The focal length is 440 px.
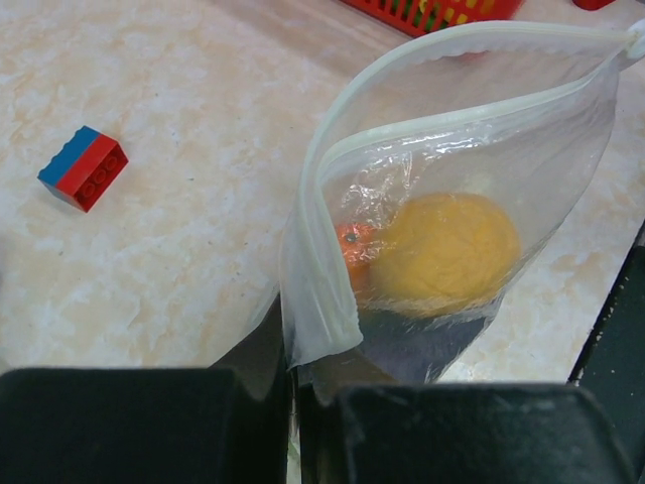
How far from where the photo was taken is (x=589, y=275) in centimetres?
39.6

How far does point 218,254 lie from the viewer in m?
0.375

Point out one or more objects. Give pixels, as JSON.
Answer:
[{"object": "bag", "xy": [507, 142]}, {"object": "zipper", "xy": [313, 272]}]

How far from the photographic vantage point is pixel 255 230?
38.7cm

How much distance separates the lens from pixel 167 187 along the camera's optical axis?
1.302 feet

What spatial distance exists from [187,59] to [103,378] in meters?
0.492

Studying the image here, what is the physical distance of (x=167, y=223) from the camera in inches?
15.05

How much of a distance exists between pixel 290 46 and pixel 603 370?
428 mm

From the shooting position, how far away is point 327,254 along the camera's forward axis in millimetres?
96

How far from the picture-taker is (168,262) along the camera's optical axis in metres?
0.367

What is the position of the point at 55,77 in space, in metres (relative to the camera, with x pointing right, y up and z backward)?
(-0.281, 0.174, -0.438)

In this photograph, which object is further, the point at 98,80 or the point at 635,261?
the point at 98,80

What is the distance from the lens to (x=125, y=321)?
0.344 m

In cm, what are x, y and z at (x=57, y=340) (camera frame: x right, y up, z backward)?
(-21.1, -7.8, -33.3)

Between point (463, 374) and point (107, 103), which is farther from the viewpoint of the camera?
point (107, 103)

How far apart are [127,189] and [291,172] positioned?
0.504 ft

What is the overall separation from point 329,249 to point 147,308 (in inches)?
11.69
